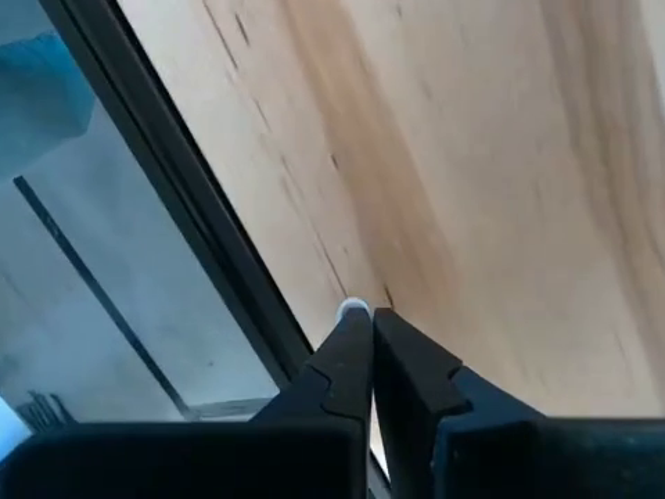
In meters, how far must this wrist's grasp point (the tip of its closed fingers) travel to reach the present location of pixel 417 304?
0.013

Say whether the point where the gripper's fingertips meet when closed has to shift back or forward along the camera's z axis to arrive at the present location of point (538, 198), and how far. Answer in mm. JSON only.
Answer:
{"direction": "back", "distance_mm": 18}

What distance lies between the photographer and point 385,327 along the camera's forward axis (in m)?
0.092

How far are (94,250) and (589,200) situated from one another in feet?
5.333

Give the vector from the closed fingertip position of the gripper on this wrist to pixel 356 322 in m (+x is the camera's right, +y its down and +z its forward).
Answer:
(-0.005, -0.003, -0.014)

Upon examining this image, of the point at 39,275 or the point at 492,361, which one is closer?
the point at 492,361

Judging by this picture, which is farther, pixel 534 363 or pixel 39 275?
pixel 39 275

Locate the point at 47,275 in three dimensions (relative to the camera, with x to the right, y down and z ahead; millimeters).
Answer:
(-1067, 96, 1667)

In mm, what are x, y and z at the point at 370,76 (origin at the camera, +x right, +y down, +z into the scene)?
(8, -35, 92)

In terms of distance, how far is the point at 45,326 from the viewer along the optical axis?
1.875m

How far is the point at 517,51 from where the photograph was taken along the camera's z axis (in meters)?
0.080

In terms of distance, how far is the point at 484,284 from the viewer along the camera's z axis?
0.343 feet

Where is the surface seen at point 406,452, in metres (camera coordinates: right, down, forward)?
(0.012, 0.033, 0.074)

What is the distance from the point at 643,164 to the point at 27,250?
196.3 cm

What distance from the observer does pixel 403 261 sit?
0.361 ft

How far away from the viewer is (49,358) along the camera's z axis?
200.3 cm

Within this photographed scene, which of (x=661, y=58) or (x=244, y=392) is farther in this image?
(x=244, y=392)

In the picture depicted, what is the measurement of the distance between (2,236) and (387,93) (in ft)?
6.603

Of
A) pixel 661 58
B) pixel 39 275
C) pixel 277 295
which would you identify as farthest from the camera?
pixel 39 275

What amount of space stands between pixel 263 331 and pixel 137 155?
2.51 inches

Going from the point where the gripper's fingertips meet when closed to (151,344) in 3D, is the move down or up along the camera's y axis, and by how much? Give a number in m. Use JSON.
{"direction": "down", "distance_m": 0.325}

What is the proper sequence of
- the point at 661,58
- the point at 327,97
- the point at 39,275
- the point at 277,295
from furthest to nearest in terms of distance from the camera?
the point at 39,275, the point at 277,295, the point at 327,97, the point at 661,58

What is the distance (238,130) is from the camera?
4.34 inches

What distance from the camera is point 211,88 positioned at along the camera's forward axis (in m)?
0.107

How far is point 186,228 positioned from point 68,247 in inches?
64.75

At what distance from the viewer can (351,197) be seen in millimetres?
107

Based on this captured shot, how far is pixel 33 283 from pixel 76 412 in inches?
31.32
